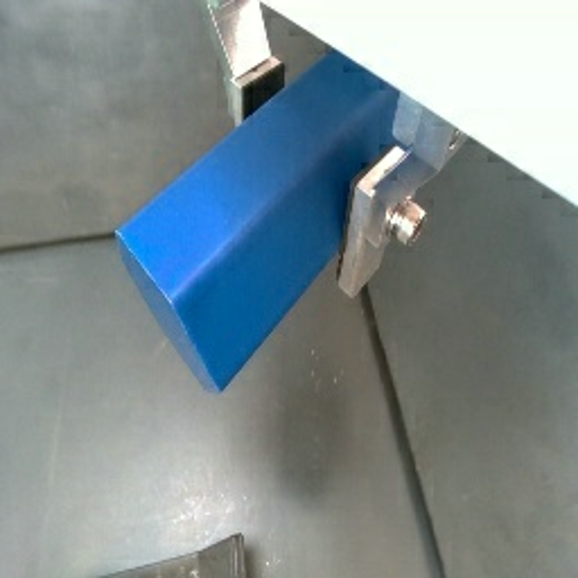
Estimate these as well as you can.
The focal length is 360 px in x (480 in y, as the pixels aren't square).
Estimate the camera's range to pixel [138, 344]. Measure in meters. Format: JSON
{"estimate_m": 0.285}
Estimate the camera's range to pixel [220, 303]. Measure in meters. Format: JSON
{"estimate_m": 0.107}
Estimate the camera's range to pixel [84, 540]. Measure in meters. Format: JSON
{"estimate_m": 0.228}
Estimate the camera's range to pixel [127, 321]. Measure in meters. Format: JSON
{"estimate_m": 0.293}
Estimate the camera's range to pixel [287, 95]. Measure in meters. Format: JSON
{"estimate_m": 0.136}
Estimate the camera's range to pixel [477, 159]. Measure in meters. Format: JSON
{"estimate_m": 0.255}
